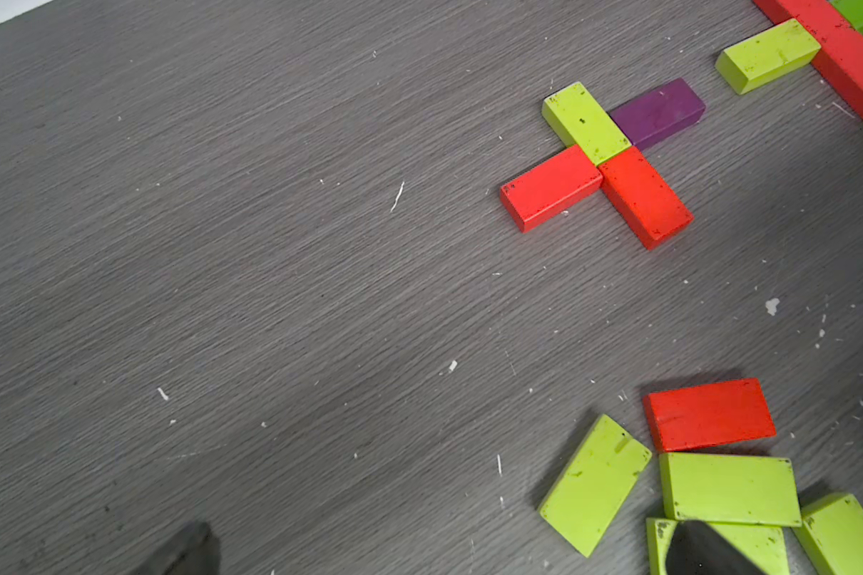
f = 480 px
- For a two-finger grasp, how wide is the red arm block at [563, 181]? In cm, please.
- about 3.3 cm
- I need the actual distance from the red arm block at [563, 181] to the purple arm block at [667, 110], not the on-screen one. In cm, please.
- about 8.7 cm
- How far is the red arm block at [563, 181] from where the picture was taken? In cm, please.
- about 30.5 cm
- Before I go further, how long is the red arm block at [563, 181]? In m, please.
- about 0.062 m
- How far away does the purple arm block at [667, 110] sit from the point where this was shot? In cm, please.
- about 31.7 cm
